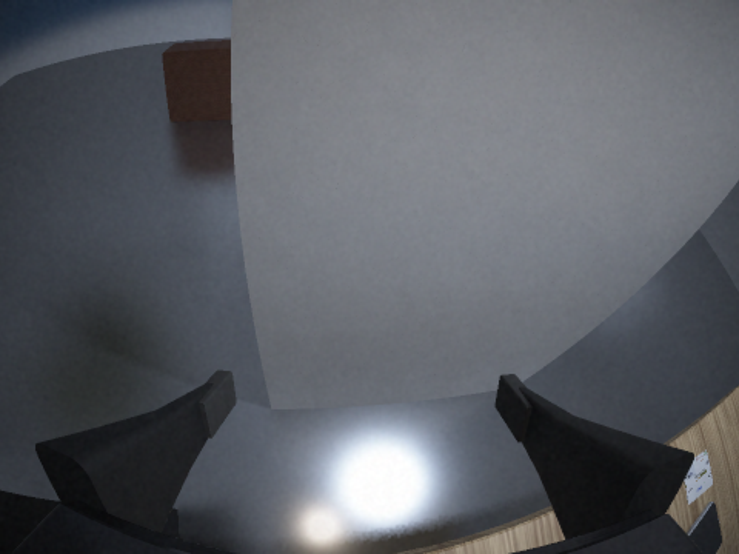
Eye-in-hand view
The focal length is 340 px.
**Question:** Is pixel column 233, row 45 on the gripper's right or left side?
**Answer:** left

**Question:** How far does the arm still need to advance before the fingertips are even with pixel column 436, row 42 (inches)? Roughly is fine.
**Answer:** around 5 inches

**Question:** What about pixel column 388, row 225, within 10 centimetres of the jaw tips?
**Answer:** no

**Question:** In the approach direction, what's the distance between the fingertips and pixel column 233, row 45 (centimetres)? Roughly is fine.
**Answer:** around 11 centimetres

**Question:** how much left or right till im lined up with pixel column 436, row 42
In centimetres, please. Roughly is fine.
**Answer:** right 6 centimetres

